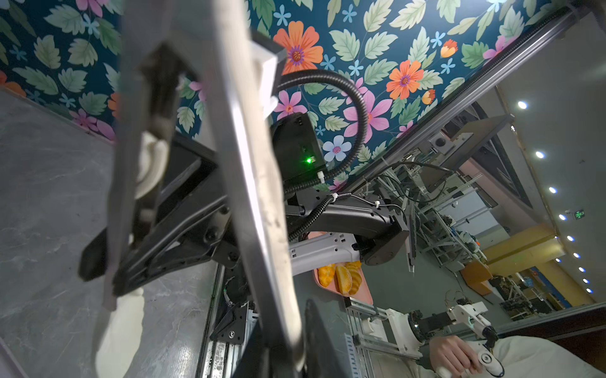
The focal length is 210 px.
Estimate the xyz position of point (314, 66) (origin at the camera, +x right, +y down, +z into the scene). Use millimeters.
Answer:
(55, -265, 480)

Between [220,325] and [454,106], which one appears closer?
[220,325]

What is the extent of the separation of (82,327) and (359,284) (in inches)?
31.32

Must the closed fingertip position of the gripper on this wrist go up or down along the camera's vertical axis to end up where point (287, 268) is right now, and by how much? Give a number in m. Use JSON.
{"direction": "up", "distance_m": 0.029}

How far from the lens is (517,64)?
471mm

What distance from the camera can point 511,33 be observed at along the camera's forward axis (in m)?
0.458

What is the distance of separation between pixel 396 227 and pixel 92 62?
0.709 meters

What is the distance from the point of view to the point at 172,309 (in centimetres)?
42.3

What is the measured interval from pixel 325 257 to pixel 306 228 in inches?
4.95

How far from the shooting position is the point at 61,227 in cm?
37.9

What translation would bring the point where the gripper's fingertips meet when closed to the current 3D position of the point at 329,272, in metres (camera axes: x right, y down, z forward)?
(0.137, 0.223, 0.661)

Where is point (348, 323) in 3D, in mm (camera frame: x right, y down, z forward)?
(204, 434, 740)

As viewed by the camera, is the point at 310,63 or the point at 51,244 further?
the point at 310,63

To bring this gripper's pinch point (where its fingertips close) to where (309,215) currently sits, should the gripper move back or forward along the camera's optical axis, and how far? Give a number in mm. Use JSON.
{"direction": "forward", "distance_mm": 202}

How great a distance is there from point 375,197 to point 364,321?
2.001 feet

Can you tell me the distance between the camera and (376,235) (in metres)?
0.363

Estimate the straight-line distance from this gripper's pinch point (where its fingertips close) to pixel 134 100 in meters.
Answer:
0.093

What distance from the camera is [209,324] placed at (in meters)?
0.452

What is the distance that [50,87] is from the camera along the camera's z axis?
1.634 ft

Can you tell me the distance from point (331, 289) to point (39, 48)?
96.9 centimetres

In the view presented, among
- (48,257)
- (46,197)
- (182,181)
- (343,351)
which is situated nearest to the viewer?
(182,181)

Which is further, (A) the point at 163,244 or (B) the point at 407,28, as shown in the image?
(B) the point at 407,28

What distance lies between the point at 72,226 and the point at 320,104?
0.571 m

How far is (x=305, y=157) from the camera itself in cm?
22.2

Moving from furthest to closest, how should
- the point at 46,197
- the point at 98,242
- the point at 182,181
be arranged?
the point at 46,197
the point at 182,181
the point at 98,242

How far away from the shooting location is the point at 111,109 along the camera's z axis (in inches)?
21.24

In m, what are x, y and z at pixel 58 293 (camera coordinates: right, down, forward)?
(-0.365, 0.151, 0.332)
